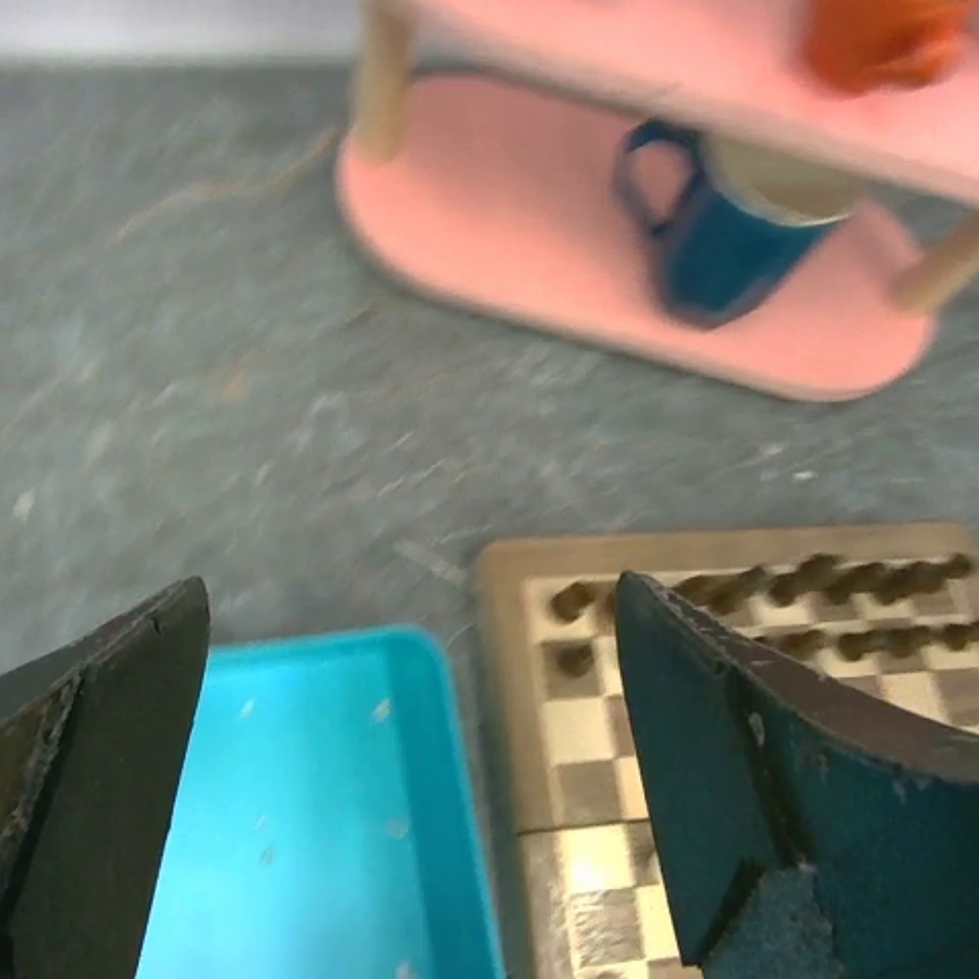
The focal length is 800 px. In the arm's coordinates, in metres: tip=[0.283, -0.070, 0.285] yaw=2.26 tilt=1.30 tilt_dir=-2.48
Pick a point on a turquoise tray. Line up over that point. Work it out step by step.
Turquoise tray: at (323, 847)
Spot straight below the gripper: (357, 756)
Offset right in the image ≈ -0.014 m
Offset up in the image ≈ -0.041 m
Image right, in the arm's axes = (cos(yaw), sin(yaw)) = (cos(2.26), sin(2.26)) = (-0.636, 0.772)
Image up, in the arm's axes = (-sin(yaw), cos(yaw)) = (-0.772, -0.636)
Move = offset right × image right + offset up × image up = -0.014 × (-0.636, 0.772) + (-0.041) × (-0.772, -0.636) = (0.041, 0.015) m
Target = tip + move = (0.283, -0.070) + (0.041, 0.015) = (0.324, -0.055) m
Distance to move = √(0.041² + 0.015²) = 0.044 m
Lined up already (within 0.02 m)? 0.044 ≥ 0.02, so no
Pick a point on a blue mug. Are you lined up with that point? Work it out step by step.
Blue mug: at (727, 243)
Spot straight below the gripper: (357, 756)
Offset right in the image ≈ 0.179 m
Offset up in the image ≈ 0.241 m
Image right, in the arm's axes = (cos(yaw), sin(yaw)) = (cos(2.26), sin(2.26)) = (-0.636, 0.772)
Image up, in the arm's axes = (-sin(yaw), cos(yaw)) = (-0.772, -0.636)
Move = offset right × image right + offset up × image up = 0.179 × (-0.636, 0.772) + 0.241 × (-0.772, -0.636) = (-0.300, -0.015) m
Target = tip + move = (0.283, -0.070) + (-0.300, -0.015) = (-0.017, -0.085) m
Distance to move = √((-0.300)² + (-0.015)²) = 0.300 m
Lined up (within 0.02 m)? 0.300 ≥ 0.02, so no
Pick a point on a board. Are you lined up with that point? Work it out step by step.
Board: at (596, 898)
Spot straight below the gripper: (357, 756)
Offset right in the image ≈ 0.110 m
Offset up in the image ≈ -0.063 m
Image right, in the arm's axes = (cos(yaw), sin(yaw)) = (cos(2.26), sin(2.26)) = (-0.636, 0.772)
Image up, in the arm's axes = (-sin(yaw), cos(yaw)) = (-0.772, -0.636)
Move = offset right × image right + offset up × image up = 0.110 × (-0.636, 0.772) + (-0.063) × (-0.772, -0.636) = (-0.021, 0.125) m
Target = tip + move = (0.283, -0.070) + (-0.021, 0.125) = (0.262, 0.055) m
Distance to move = √((-0.021)² + 0.125²) = 0.127 m
Lined up (within 0.02 m)? 0.127 ≥ 0.02, so no
